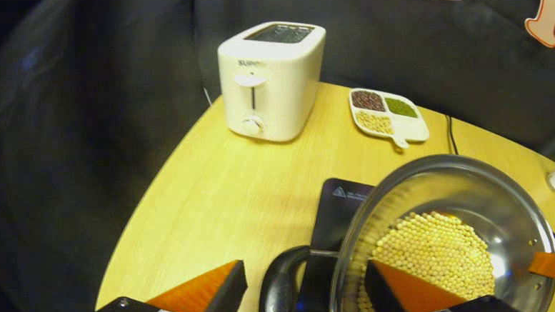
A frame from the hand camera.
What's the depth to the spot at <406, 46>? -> Depth: 33.7 centimetres.
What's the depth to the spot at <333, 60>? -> Depth: 42.5 centimetres.
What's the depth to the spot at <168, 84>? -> Depth: 43.9 centimetres.
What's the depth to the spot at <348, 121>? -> Depth: 38.6 centimetres.
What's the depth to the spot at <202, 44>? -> Depth: 45.8 centimetres.
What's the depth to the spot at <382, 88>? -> Depth: 43.5 centimetres.
